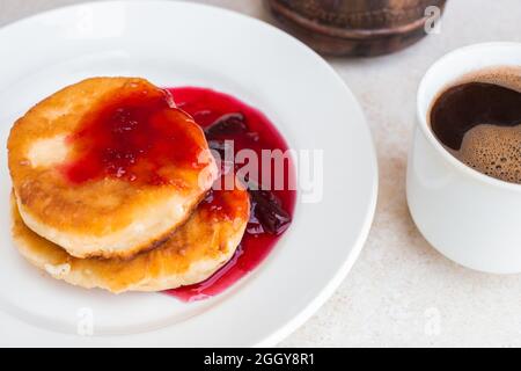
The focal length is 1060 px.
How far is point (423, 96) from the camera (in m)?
0.395
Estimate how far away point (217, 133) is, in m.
0.444
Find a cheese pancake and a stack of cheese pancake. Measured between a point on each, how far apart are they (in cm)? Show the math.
Cheese pancake: at (158, 262), depth ≈ 37.9 cm
Stack of cheese pancake: at (119, 189), depth ≈ 37.6 cm
Difference across the image ≈ 2.9 cm
Depth difference = 37.9 - 37.6 = 0.3 cm
Total distance = √(difference across the image² + depth difference²) = √(2.9² + 0.3²) = 2.9 cm
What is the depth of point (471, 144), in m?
0.387
